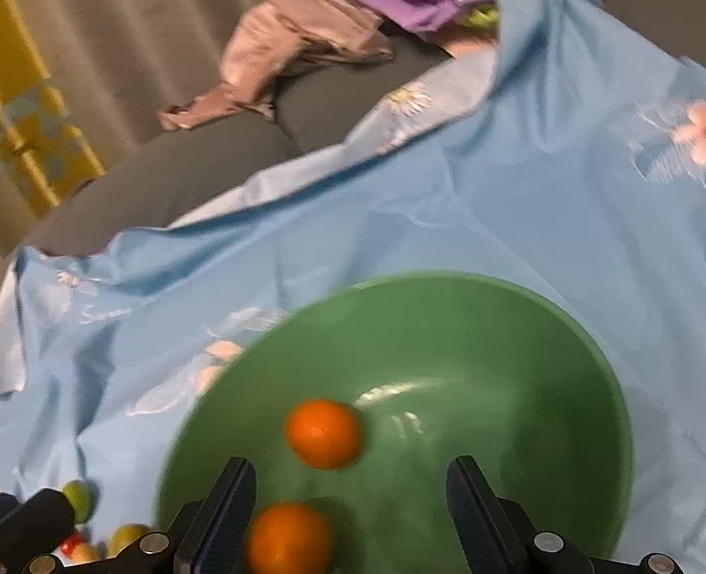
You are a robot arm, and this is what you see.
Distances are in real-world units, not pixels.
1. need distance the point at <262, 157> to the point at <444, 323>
approx. 0.436m
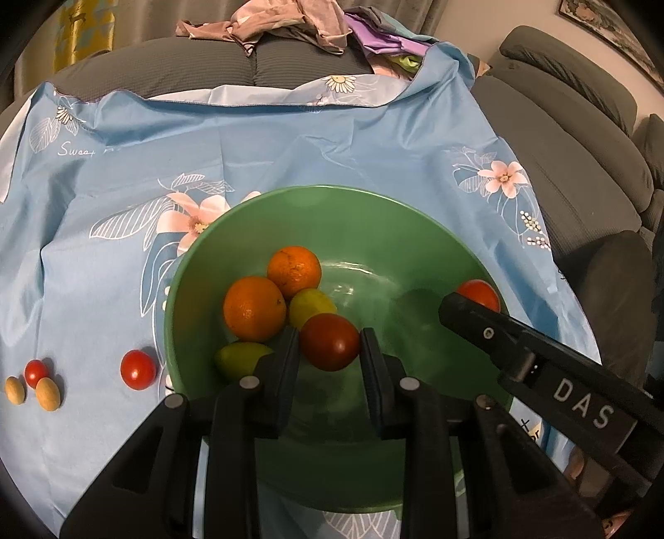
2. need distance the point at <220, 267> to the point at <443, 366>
approx. 0.175m
